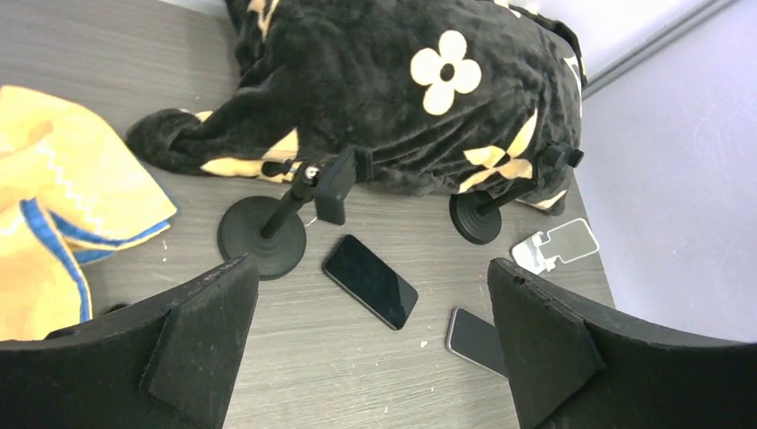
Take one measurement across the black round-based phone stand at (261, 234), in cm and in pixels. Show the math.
True size ≈ 11.2 cm
Endpoints: (224, 214), (302, 257)
Size in pixels = √((302 - 224)² + (257 - 214)²) = 89 px
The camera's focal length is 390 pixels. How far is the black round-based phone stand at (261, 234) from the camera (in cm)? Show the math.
Depth = focal length · true size / size in pixels = 390 · 11.2 / 89 = 49.1 cm
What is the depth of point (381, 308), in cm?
54.6
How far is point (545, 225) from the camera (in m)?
0.804
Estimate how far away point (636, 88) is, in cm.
84.5
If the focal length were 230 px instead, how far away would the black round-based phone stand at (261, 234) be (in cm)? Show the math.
Depth = focal length · true size / size in pixels = 230 · 11.2 / 89 = 28.9 cm
